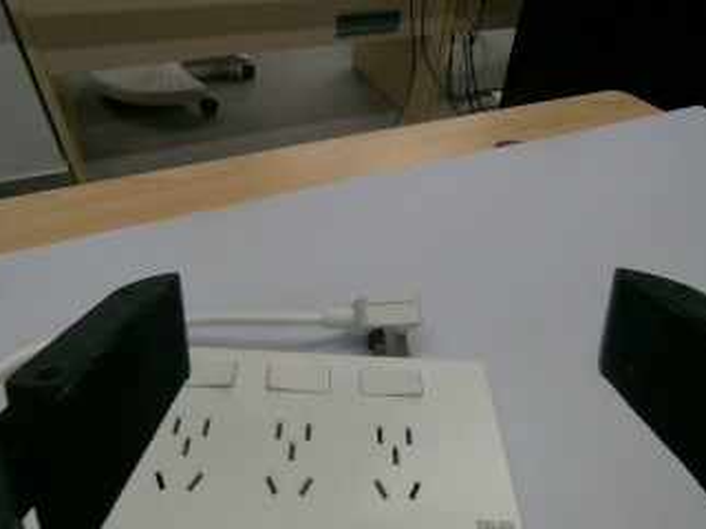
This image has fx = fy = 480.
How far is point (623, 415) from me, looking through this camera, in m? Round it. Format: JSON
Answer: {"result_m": 0.25}
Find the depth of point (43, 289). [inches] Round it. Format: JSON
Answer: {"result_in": 11}
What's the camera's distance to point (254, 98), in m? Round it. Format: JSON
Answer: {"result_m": 1.79}
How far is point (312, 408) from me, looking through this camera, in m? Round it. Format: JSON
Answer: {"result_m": 0.21}
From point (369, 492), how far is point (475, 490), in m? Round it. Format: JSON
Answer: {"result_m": 0.04}
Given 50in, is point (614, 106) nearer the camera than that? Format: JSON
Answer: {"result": true}
